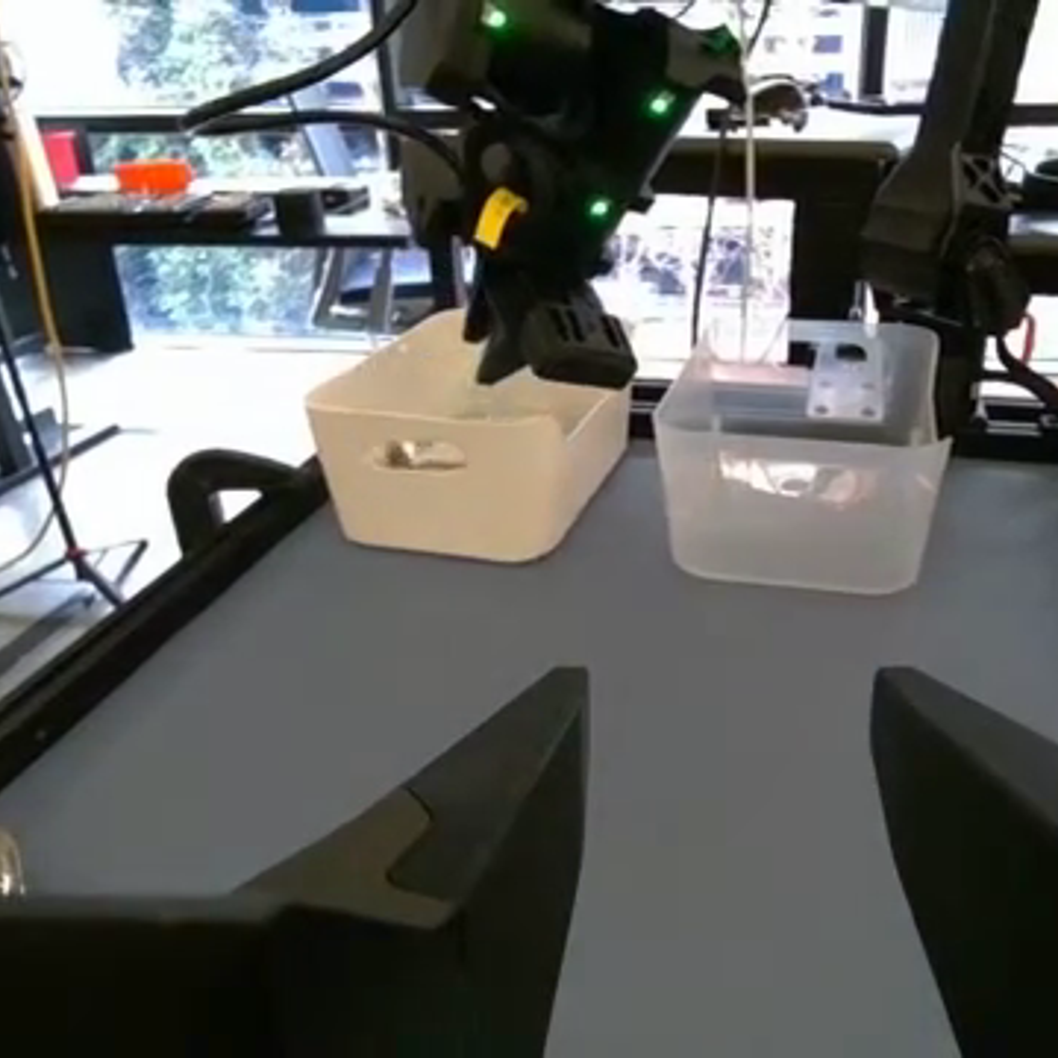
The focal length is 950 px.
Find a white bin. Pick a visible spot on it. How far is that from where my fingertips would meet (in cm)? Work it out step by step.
Where the fingertips would meet: at (729, 704), depth ≈ 11.0 cm
White bin: at (465, 465), depth ≈ 47.1 cm
Forward = object depth − fingertip depth = 47.1 − 11.0 = 36.1 cm
Right of the fingertips ≈ -9.7 cm
Down from the fingertips ≈ -5.5 cm
Total distance = √(forward² + right² + down²) = √(36.1² + (-9.7)² + (-5.5)²) = 37.8 cm
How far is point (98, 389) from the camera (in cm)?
321.5
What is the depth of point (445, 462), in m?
0.473
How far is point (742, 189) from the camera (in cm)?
106.7
